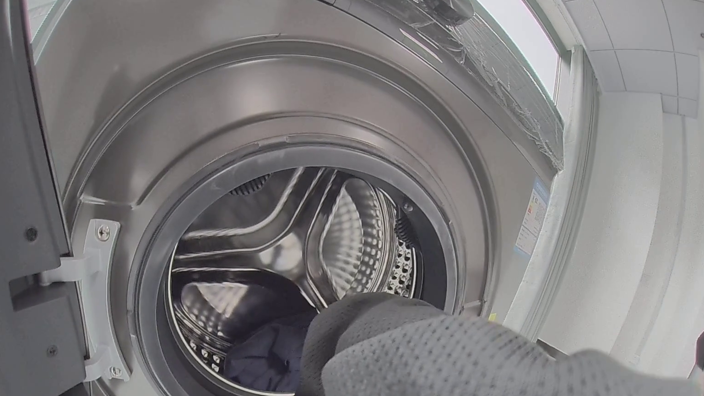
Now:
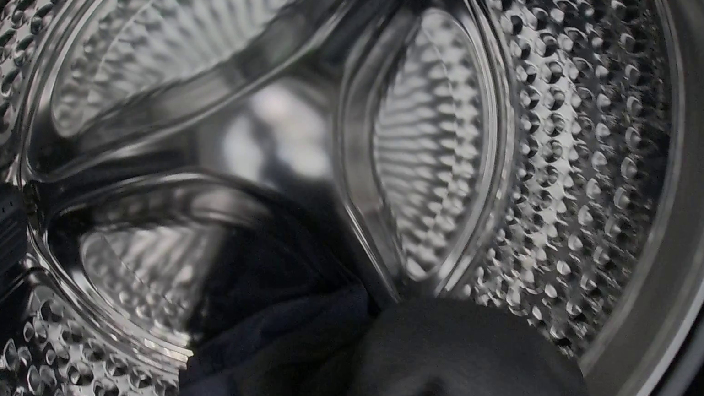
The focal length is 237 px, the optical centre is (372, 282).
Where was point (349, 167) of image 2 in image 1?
[308, 262]
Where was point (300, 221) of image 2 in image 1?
[289, 283]
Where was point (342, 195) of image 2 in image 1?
[305, 272]
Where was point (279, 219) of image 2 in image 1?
[281, 282]
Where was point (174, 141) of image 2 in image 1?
[241, 252]
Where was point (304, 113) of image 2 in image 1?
[290, 244]
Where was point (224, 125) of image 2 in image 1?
[262, 248]
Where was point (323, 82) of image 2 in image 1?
[297, 232]
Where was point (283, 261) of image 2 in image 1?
[281, 298]
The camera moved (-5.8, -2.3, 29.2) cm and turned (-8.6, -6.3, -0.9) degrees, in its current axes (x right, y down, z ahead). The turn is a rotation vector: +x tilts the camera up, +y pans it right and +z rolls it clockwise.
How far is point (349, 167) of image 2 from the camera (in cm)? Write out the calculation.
Same point in image 1: (308, 262)
Lens distortion: too large to triangulate
Depth by eye ≈ 17.0 cm
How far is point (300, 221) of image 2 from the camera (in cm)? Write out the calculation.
Same point in image 1: (289, 283)
Lens distortion: small
Corrected for the turn = (289, 283) rotated by (8.6, 6.3, 0.9) degrees = (317, 247)
Parallax in y = 247 - 221 = 26 px
Pixels from centre = 247 - 282 = -35 px
Depth = (focal length × move down - pixels from centre × move ahead) / parallax = (237 × (-2.3) - (-35) × 29.2) / 26 = (-545.1 - (-1022)) / 26 = 476.9 / 26 = 18.3 cm
